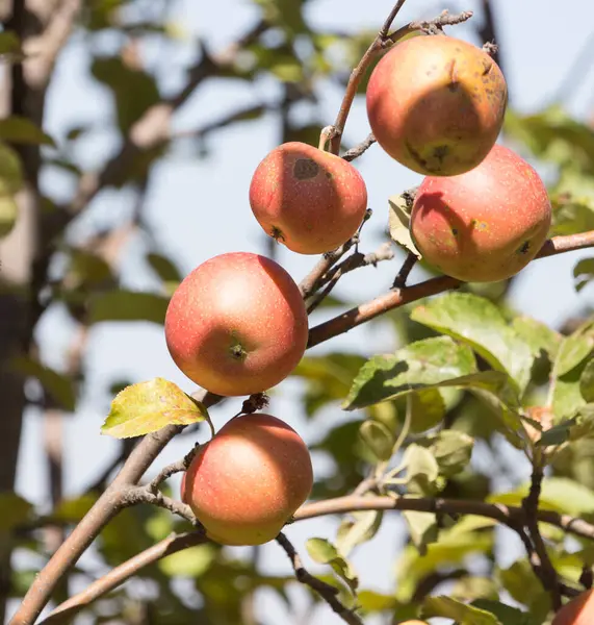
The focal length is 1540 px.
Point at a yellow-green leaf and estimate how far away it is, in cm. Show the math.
Location: (151, 409)
Opposite edges: (107, 417), (201, 403)
Size in the image = sqrt((201 - 107)**2 + (417 - 403)**2) = 95 px
Real size ~ 4.5 cm
Depth = focal length * real size / size in the image = 1540 * 4.5 / 95 = 72.9 cm
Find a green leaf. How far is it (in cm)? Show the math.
Location: (409, 371)
Opposite edges: (344, 400), (470, 350)
Size in the image = sqrt((470 - 344)**2 + (400 - 350)**2) = 136 px
Real size ~ 7.6 cm
Depth = focal length * real size / size in the image = 1540 * 7.6 / 136 = 86.1 cm
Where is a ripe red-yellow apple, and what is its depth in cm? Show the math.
Location: (236, 324)
Opposite edges: (192, 380), (281, 267)
Size in the image = sqrt((281 - 192)**2 + (380 - 267)**2) = 144 px
Real size ~ 6.8 cm
Depth = focal length * real size / size in the image = 1540 * 6.8 / 144 = 72.7 cm
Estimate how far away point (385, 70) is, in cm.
69.8
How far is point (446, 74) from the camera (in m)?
0.68
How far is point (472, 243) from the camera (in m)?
0.73
